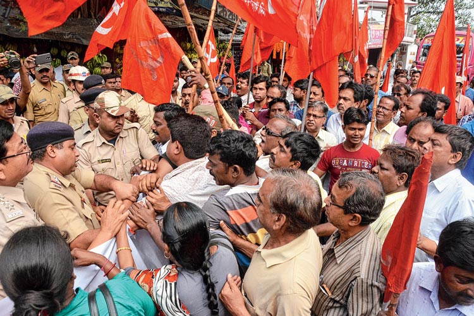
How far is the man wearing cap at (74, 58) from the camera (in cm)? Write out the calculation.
Edge pixels: (73, 51), (73, 66)
Real size ≈ 32.9 cm
Size in the image = 66 - 51 = 15 px
Focal length ≈ 350 px
Distance from the camera = focal length * real size / size in the image = 350 * 32.9 / 15 = 767.7 cm
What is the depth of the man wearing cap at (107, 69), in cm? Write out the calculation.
Edge pixels: (106, 61), (106, 74)
Real size ≈ 28.5 cm
Size in the image = 74 - 61 = 13 px
Distance from the camera = focal length * real size / size in the image = 350 * 28.5 / 13 = 767.3 cm
